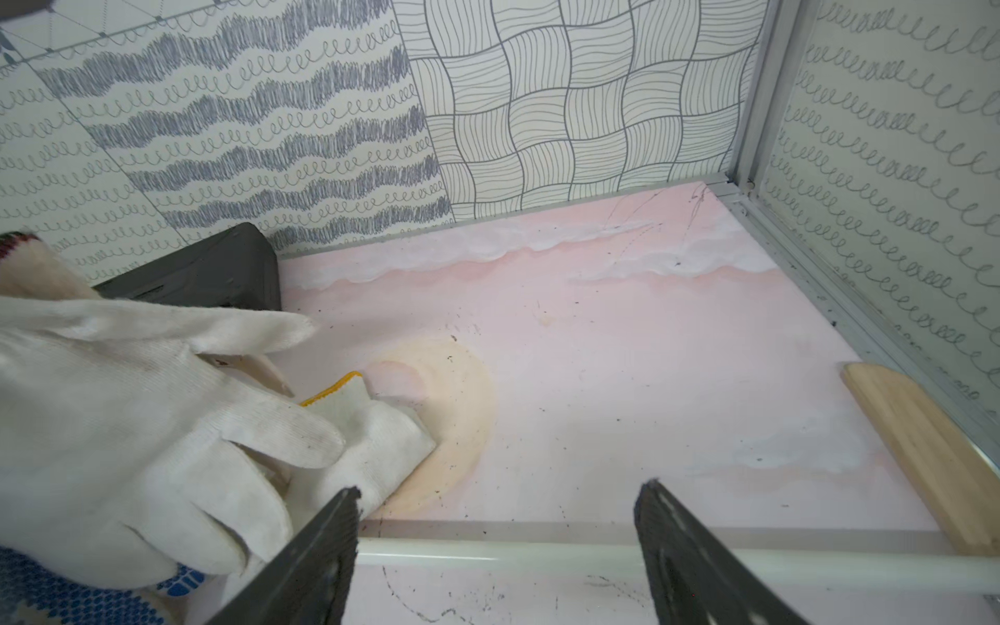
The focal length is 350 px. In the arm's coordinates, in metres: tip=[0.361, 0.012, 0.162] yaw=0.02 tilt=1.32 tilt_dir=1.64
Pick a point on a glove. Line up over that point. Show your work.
Glove: pixel (126, 472)
Going straight down, the gripper lands at: (544, 618)
Offset right in the image ~ -0.196 m
Offset up in the image ~ 0.040 m
Image right, in the arm's axes = (cos(yaw), sin(yaw)) = (cos(0.02), sin(0.02)) = (1.000, 0.020)
Image up, in the arm's axes = (-sin(yaw), cos(yaw)) = (-0.020, 1.000)
Move = offset right * image right + offset up * image up = -0.196 * (1.000, 0.020) + 0.040 * (-0.020, 1.000) = (-0.197, 0.036) m
New position = tip + move = (0.361, 0.012) + (-0.197, 0.036) = (0.164, 0.048) m
Distance to move = sqrt((-0.197)**2 + 0.036**2) = 0.200 m
Lined up to begin with (within 0.02 m)? 0.200 >= 0.02, so no
